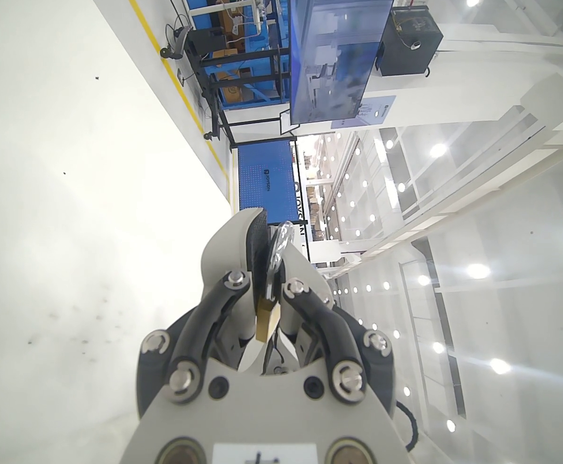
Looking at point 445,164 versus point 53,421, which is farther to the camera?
point 445,164

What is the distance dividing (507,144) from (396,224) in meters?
3.005

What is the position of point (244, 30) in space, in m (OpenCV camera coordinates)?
(-0.417, -2.274, 2.416)

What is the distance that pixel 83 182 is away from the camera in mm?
199

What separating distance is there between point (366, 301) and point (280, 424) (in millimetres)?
9027

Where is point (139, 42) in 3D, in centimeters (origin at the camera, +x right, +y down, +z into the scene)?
(-91.9, -123.0, 133.0)

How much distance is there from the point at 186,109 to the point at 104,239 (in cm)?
224.1

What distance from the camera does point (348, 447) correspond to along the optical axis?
0.051m

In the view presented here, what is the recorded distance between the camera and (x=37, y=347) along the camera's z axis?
148 mm

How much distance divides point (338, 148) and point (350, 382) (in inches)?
323.05

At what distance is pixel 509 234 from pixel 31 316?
6.852 m

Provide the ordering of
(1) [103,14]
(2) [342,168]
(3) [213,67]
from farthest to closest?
(2) [342,168]
(3) [213,67]
(1) [103,14]

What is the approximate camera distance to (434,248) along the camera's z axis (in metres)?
6.246

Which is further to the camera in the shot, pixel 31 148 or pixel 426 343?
pixel 426 343

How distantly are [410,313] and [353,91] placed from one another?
6601mm

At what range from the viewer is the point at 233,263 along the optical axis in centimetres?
11.4

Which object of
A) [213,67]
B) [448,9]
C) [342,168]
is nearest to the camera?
[213,67]

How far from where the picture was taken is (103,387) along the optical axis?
0.206 metres

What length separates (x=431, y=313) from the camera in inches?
242.97

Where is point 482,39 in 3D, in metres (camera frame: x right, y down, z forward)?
(2.666, -2.540, 2.734)

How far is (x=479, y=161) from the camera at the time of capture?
4.937 m

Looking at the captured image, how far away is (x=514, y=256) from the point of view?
463.3 cm

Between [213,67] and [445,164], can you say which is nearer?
[213,67]
